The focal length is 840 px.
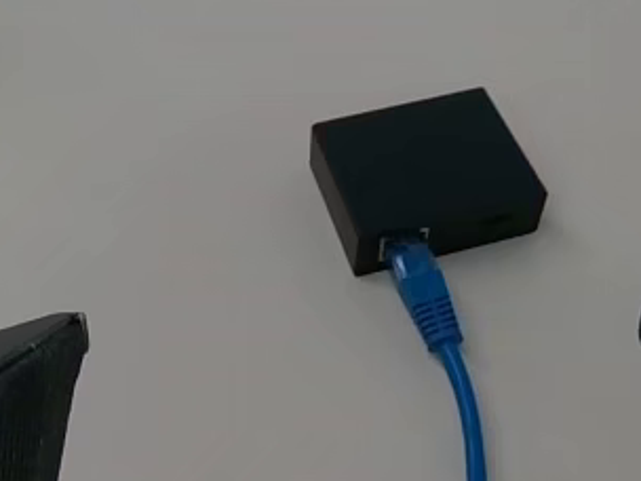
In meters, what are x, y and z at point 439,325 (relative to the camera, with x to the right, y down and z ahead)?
(0.029, 0.021, 0.200)

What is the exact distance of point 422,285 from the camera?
205 millimetres

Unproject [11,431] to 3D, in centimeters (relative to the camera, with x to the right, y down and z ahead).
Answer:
(-2.8, 1.8, 7.4)

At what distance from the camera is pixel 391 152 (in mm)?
225

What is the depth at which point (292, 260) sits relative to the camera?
22.5 centimetres

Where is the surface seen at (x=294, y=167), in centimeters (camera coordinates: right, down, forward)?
(-0.8, -2.1, 24.7)

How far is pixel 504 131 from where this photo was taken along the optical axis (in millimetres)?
231

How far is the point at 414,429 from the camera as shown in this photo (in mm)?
189

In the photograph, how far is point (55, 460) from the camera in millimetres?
90

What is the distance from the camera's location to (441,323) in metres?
0.200

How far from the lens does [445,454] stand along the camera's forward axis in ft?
0.604

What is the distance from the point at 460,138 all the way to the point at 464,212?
2.5cm

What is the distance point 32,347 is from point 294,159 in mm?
170

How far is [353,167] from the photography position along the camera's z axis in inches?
8.73
